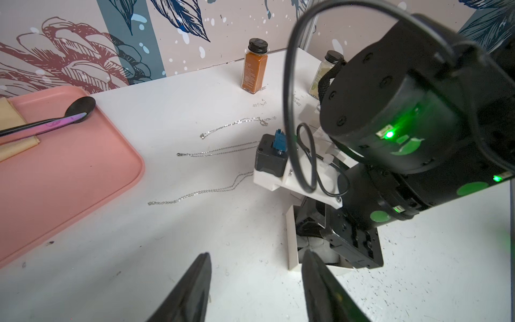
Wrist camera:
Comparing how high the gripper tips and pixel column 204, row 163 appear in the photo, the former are lower.
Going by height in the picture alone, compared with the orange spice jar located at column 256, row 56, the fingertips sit lower.
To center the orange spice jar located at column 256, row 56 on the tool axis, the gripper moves 0.1 centimeters right and 9.4 centimeters up.
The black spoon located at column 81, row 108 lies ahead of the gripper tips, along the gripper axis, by 25.2 centimeters.
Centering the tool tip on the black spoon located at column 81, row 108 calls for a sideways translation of 30.2 centimeters left.
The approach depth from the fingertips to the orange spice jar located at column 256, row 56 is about 38.7 centimeters.
